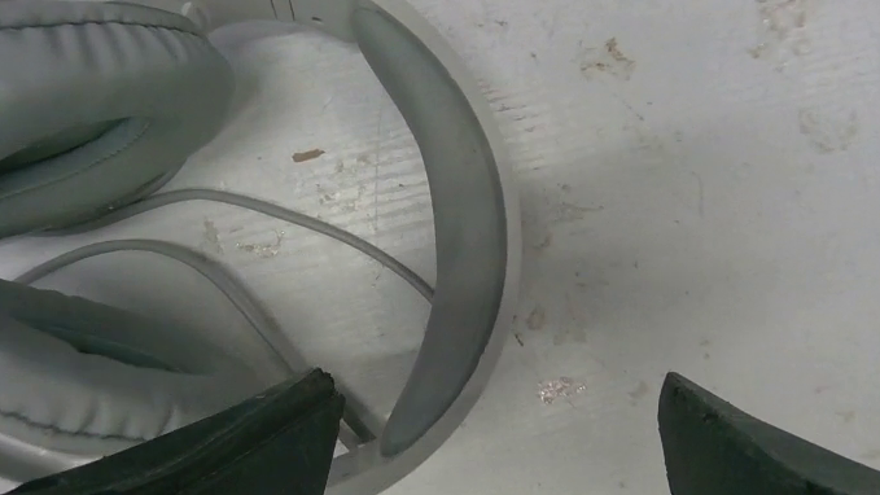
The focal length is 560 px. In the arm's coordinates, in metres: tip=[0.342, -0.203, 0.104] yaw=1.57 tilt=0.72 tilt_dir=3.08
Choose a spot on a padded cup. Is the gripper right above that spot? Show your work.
Padded cup: pixel (101, 78)
Where the gripper would land: (492, 334)
Error right in the image ≈ -0.102 m
Error up in the image ≈ 0.079 m
Image right, in the arm's axes = (cos(yaw), sin(yaw)) = (cos(1.57), sin(1.57)) = (0.001, 1.000)
Image up, in the arm's axes = (-sin(yaw), cos(yaw)) = (-1.000, 0.001)
Move = error right * image right + error up * image up = -0.102 * (0.001, 1.000) + 0.079 * (-1.000, 0.001) = (-0.079, -0.102) m
Target = tip + move = (0.342, -0.203) + (-0.079, -0.102) = (0.263, -0.305) m
Length of the move = sqrt((-0.079)^2 + (-0.102)^2) = 0.129 m
Lined up (within 0.02 m)? 0.129 >= 0.02, so no
